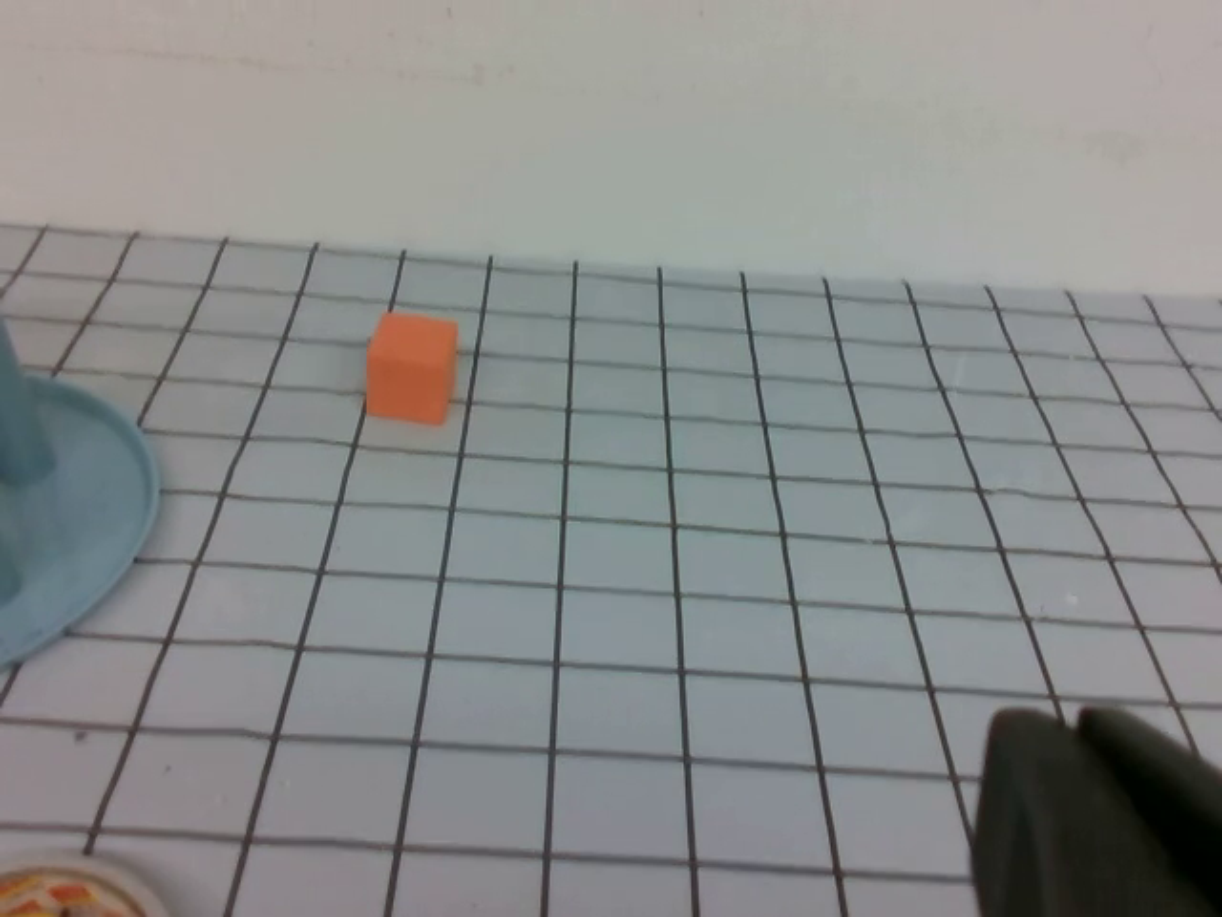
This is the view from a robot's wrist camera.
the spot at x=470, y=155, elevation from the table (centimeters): 5.7
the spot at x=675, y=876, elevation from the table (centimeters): 0.0
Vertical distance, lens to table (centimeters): 34.4
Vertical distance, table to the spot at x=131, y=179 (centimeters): 2.9
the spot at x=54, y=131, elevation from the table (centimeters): 5.2
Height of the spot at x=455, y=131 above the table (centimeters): 6.9
